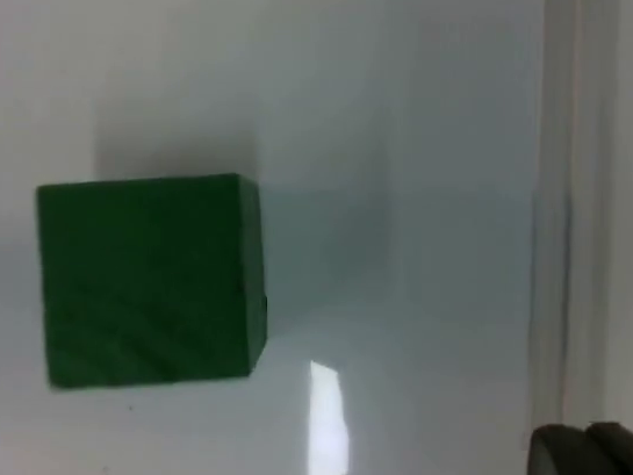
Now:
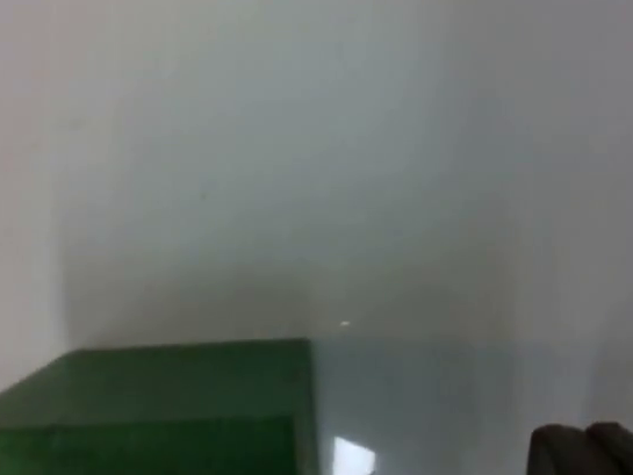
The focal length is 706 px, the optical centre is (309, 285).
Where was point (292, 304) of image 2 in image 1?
[250, 162]
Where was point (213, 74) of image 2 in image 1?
[198, 9]
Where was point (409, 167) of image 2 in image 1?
[326, 70]
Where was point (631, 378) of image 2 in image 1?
[468, 207]
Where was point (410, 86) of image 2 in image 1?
[326, 17]
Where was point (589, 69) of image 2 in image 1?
[438, 6]
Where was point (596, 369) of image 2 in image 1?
[446, 202]
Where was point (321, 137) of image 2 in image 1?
[268, 50]
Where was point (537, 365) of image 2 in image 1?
[409, 200]
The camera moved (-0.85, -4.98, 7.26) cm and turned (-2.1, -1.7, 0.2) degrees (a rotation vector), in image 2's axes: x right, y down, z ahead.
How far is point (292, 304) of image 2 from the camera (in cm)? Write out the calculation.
Same point in image 1: (250, 162)
Lens distortion: small
Corrected for the turn = (250, 162) rotated by (2.1, 1.7, -0.2) degrees = (270, 136)
Disparity in y = 136 - 304 = -168 px
Pixels from centre = 136 - 285 = -149 px
Depth = (focal length * move down - pixels from centre * move ahead) / disparity = (706 * (-4.98) - (-149) * 7.26) / (-168) = (-3515.88 - (-1081.74)) / (-168) = -2434.14 / (-168) = 14.5 cm
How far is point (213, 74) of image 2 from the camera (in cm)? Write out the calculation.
Same point in image 1: (198, 9)
Lens distortion: small
Corrected for the turn = (198, 9) rotated by (2.1, 1.7, -0.2) degrees = (217, -20)
Disparity in y = -20 - 74 = -94 px
Pixels from centre = -20 - 285 = -305 px
Depth = (focal length * move down - pixels from centre * move ahead) / disparity = (706 * (-4.98) - (-305) * 7.26) / (-94) = (-3515.88 - (-2214.3)) / (-94) = -1301.58 / (-94) = 13.8 cm
